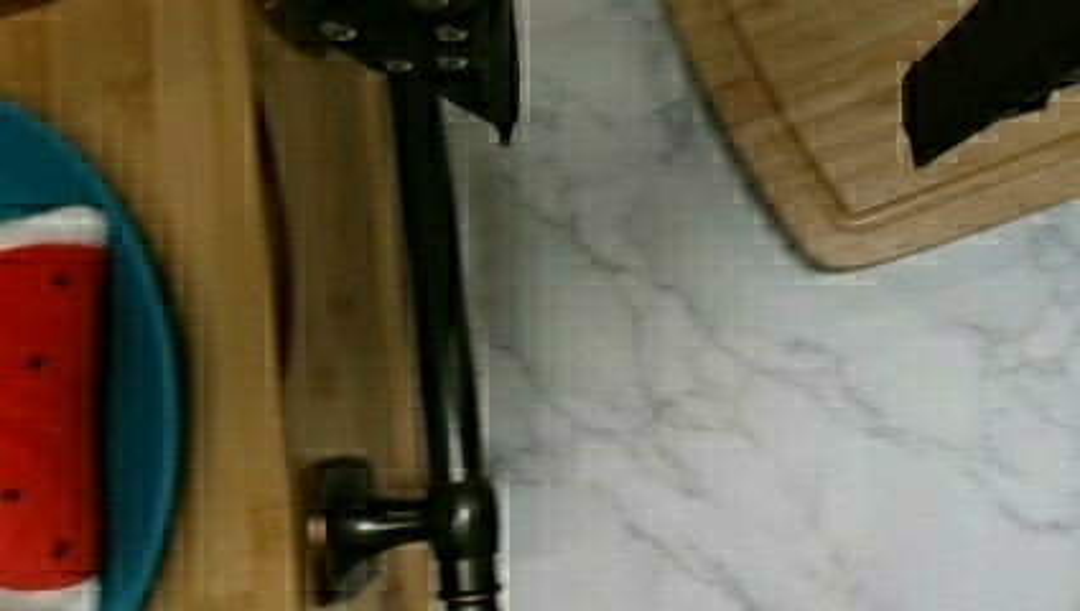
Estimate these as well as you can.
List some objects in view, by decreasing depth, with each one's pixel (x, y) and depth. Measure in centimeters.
1. wooden cutting board: [806, 92], 34.7 cm
2. wooden drawer: [253, 169], 27.2 cm
3. blue plate: [141, 444], 25.2 cm
4. red watermelon slice toy: [52, 263], 24.1 cm

